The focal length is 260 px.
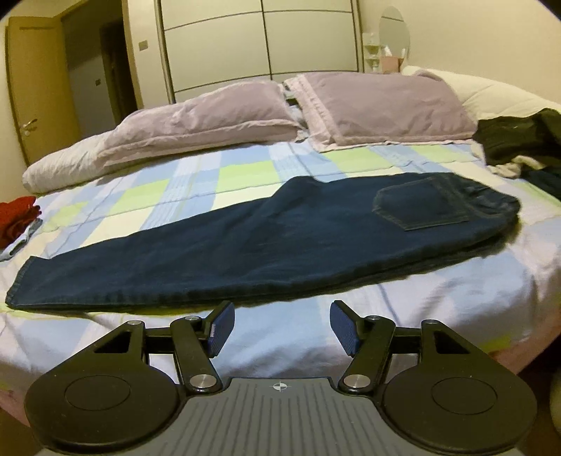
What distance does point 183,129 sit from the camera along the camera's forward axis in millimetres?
750

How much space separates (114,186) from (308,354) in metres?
0.784

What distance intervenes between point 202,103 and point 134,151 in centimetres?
28.8

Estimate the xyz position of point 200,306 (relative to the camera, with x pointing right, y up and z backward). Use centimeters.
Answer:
(-8.5, -6.7, -26.0)

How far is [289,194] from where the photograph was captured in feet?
1.313

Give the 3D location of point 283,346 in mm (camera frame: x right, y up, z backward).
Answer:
(2, -90, -215)

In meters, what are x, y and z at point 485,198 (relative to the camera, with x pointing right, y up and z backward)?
(0.339, 0.074, -0.330)

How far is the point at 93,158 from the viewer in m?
0.757

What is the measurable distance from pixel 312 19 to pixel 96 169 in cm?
211.6

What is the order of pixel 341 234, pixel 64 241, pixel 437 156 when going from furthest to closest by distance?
pixel 437 156 → pixel 64 241 → pixel 341 234

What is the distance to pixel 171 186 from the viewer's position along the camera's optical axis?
2.014ft

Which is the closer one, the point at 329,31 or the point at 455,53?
the point at 455,53

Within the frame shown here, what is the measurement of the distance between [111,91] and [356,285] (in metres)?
3.526

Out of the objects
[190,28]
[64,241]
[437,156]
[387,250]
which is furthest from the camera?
[190,28]

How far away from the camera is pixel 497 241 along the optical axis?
278mm

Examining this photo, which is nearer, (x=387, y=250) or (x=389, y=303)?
(x=389, y=303)

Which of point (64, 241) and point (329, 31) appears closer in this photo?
point (64, 241)

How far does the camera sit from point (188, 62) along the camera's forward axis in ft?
5.591

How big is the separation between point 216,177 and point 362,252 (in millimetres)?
450

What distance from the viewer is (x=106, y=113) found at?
2373 mm

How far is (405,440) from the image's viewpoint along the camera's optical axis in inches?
1.41

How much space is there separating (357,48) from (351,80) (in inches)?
62.12

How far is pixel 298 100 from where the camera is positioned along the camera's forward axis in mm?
857
